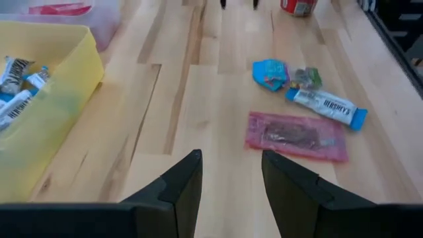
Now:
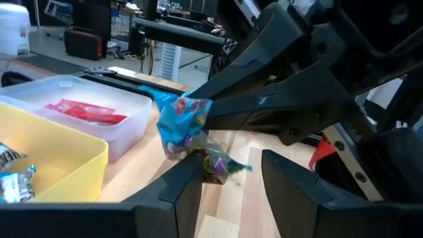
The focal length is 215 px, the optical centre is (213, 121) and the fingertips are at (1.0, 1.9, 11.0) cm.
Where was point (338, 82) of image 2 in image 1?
out of view
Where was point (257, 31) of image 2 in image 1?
out of view
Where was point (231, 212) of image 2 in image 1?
[210, 58]
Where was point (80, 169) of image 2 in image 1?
[76, 49]
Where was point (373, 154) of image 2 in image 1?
out of view
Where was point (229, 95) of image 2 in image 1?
out of view
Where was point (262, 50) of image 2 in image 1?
out of view
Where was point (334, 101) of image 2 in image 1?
out of view
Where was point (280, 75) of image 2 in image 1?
out of view
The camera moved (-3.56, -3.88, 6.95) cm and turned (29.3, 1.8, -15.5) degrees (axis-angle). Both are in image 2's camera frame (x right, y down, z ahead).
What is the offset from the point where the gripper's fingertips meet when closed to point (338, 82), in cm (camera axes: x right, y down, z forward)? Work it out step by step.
Match in image 1: out of view, so can't triangulate
Depth ≈ 10.5 cm
Right of the camera = (x − centre x) × depth / focal length = (338 − 213) × 10.5 / 215 = 6.1 cm
Down from the camera = (y − centre y) × depth / focal length = (82 − 121) × 10.5 / 215 = -1.9 cm
From the fingertips = (right, down, depth) − fingertips = (6.1, -1.9, 10.5) − (1.0, 1.9, 11.0) = (5.1, -3.8, -0.5) cm
Between the fingers? no
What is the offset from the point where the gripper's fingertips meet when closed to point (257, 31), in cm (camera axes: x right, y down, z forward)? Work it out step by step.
Match in image 1: out of view, so can't triangulate
Depth ≈ 13.5 cm
Right of the camera = (x − centre x) × depth / focal length = (257 − 213) × 13.5 / 215 = 2.8 cm
Down from the camera = (y − centre y) × depth / focal length = (31 − 121) × 13.5 / 215 = -5.7 cm
From the fingertips = (right, down, depth) − fingertips = (2.8, -5.7, 13.5) − (1.0, 1.9, 11.0) = (1.8, -7.6, 2.5) cm
Between the fingers? no
